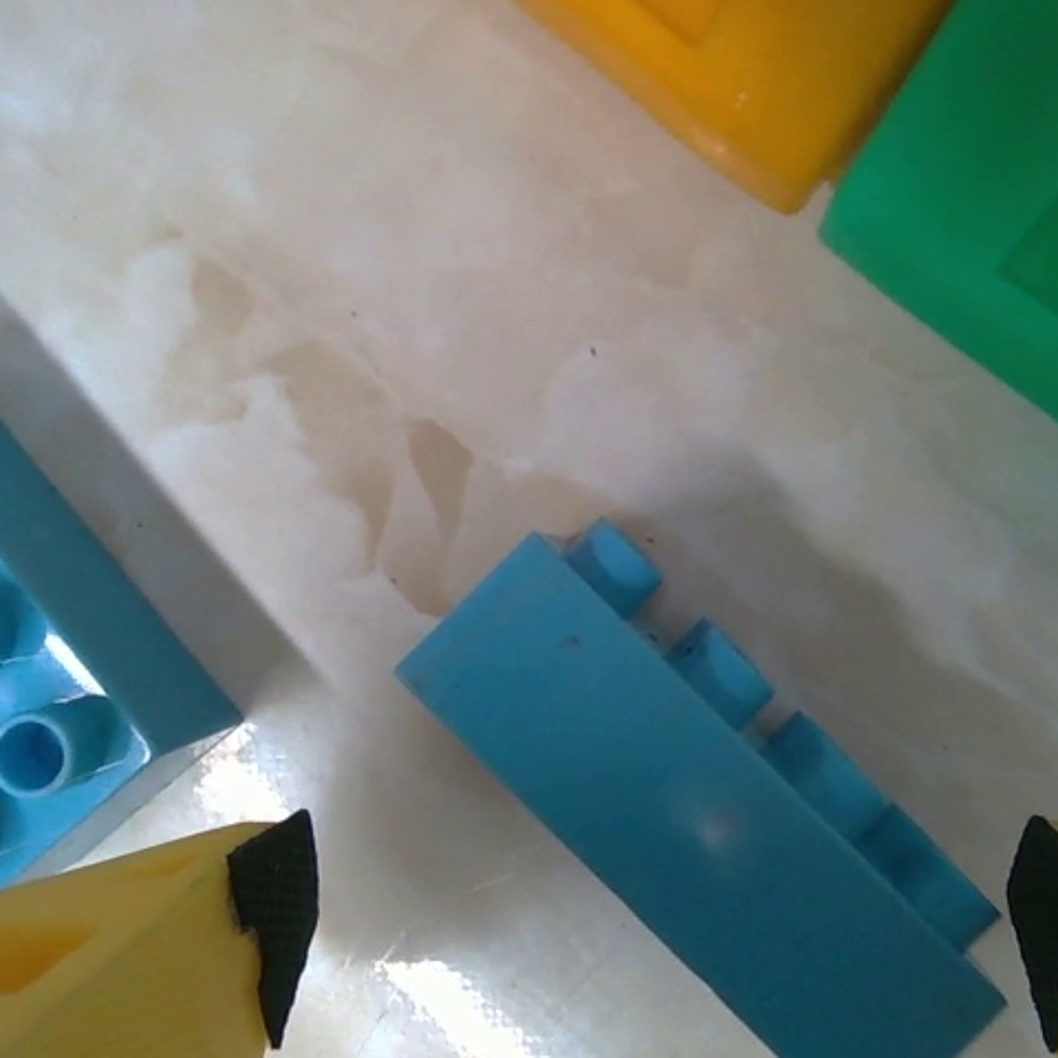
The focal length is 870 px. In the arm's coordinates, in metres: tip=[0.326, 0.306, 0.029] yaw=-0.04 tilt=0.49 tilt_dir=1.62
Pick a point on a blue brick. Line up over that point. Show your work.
Blue brick: pixel (677, 838)
Spot straight below the gripper: (660, 866)
Error right in the picture ≈ 0.002 m
Error up in the picture ≈ 0.006 m
Picture right, in the arm's axes = (cos(yaw), sin(yaw)) = (cos(-0.04), sin(-0.04)) = (0.999, -0.040)
Picture up, in the arm's axes = (-sin(yaw), cos(yaw)) = (0.040, 0.999)
Move = error right × picture right + error up × picture up = 0.002 × (0.999, -0.040) + 0.006 × (0.040, 0.999) = (0.002, 0.006) m
Target = tip + move = (0.326, 0.306) + (0.002, 0.006) = (0.328, 0.312) m
Length of the move = √(0.002² + 0.006²) = 0.006 m
Lined up before the move (within 0.02 m)? 0.006 < 0.02, so yes
